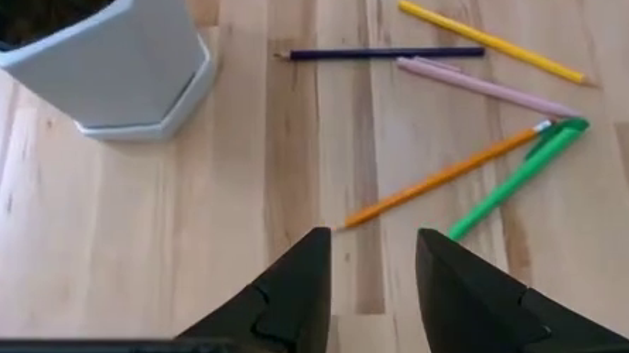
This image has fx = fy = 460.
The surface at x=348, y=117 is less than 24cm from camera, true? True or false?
false
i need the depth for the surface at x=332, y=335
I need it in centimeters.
32.5cm
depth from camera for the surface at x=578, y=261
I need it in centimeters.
31.6cm
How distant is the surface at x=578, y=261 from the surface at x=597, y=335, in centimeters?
30.0cm
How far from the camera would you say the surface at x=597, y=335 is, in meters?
0.060m
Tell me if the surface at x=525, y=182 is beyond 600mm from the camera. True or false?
false
